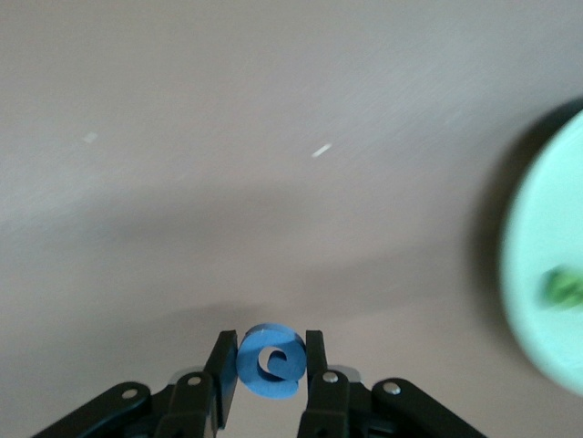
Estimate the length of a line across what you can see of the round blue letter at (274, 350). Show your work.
Real size ~ 3.2 cm
Edges: (263, 396), (280, 325)
Size in pixels = sqrt((280 - 263)**2 + (396 - 325)**2) = 73 px
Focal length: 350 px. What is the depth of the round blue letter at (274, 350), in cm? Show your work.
Distance from the camera = focal length * real size / size in pixels = 350 * 3.2 / 73 = 15.3 cm
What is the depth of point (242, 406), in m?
0.235
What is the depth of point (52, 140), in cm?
20.2
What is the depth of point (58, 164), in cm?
20.4
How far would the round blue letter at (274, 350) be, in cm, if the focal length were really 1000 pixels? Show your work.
Distance from the camera = focal length * real size / size in pixels = 1000 * 3.2 / 73 = 43.8 cm
